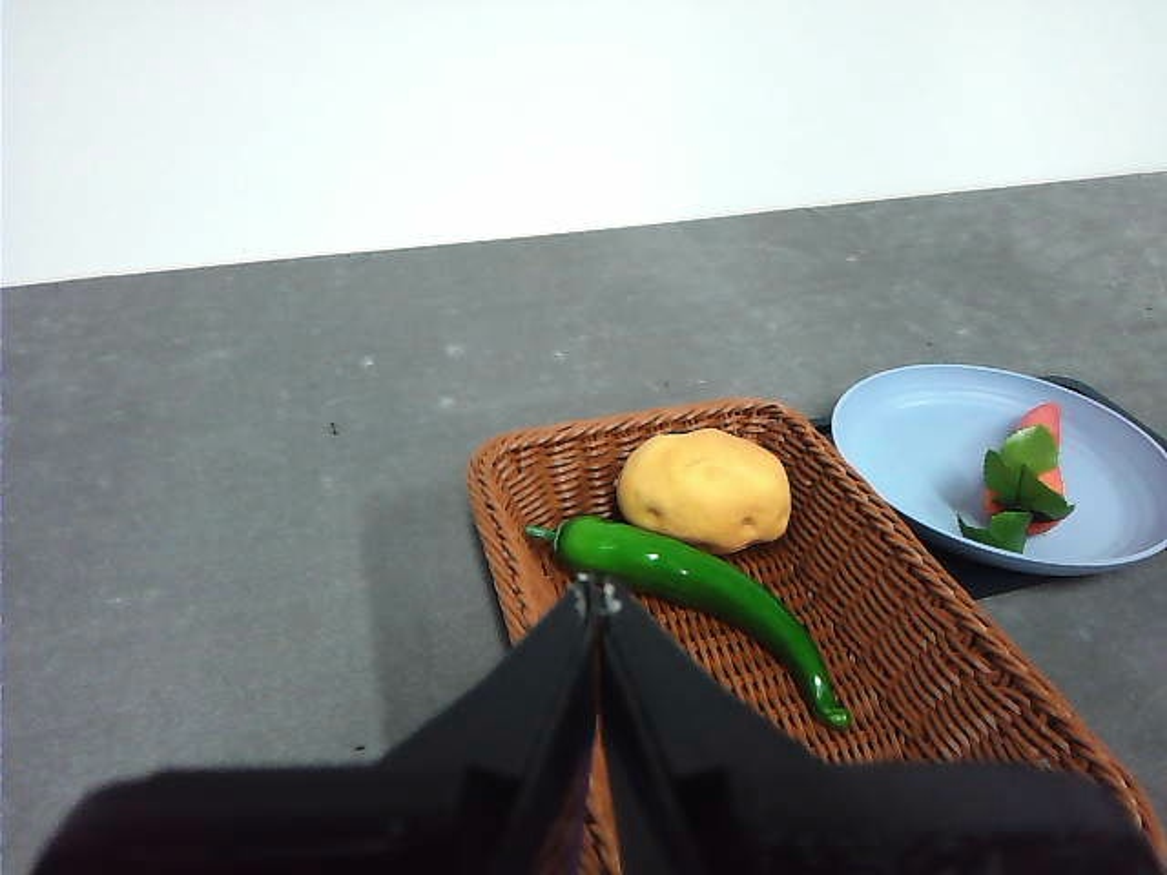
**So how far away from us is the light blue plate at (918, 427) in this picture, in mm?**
556

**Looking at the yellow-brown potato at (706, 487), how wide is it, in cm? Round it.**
6

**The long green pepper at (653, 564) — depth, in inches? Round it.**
16

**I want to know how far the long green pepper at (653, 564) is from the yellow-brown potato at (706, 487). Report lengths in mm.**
46

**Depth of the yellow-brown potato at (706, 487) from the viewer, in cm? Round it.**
41

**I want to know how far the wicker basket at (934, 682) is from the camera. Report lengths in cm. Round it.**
35

